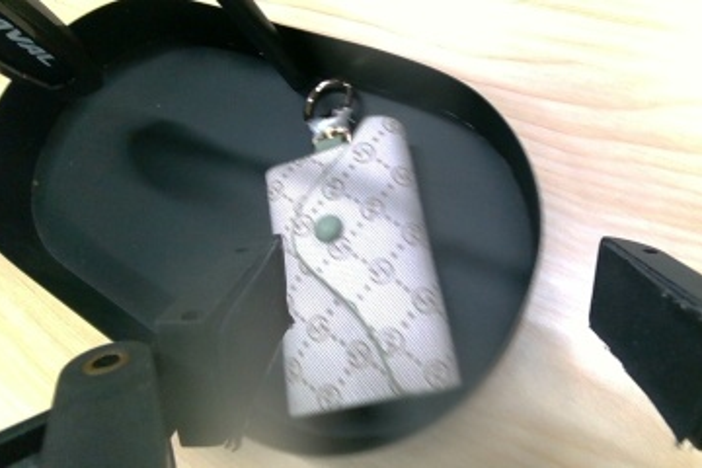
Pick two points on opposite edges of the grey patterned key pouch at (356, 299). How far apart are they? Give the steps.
Real size ≈ 10.0 cm
Edges: (327, 149), (376, 402)
Apparent size = sqrt((376 - 327)^2 + (402 - 149)^2) = 258 px
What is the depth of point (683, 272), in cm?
8.0
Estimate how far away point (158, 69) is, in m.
0.25
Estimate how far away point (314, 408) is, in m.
0.15
